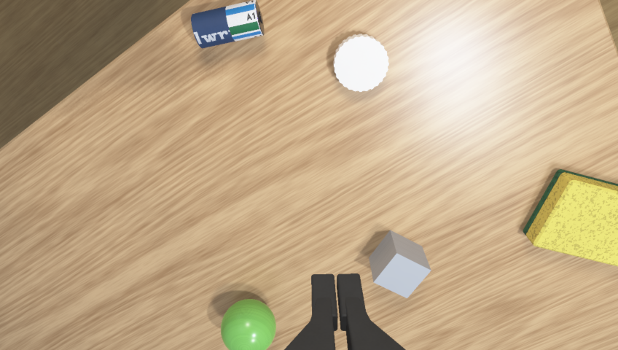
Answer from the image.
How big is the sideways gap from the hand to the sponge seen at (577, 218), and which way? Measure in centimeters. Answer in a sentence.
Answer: I need to move sideways to line up with the sponge seen at (577, 218), and the move is 23.2 cm right.
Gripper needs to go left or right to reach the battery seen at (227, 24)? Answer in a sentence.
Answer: For alignment with the battery seen at (227, 24), the direction of travel is left.
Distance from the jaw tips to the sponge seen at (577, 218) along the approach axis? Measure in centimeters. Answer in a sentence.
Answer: Counting only the direction the gripper points, the sponge seen at (577, 218) is ahead of the jaw tips by 19.2 cm.
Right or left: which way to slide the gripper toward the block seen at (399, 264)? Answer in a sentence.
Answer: With respect to the fingers, the block seen at (399, 264) is located on the right.
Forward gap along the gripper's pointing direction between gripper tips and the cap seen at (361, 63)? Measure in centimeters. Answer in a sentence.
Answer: The approach-axis offset between the TCP and the cap seen at (361, 63) is 21.0 cm.
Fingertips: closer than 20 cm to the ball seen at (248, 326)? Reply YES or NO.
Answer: NO
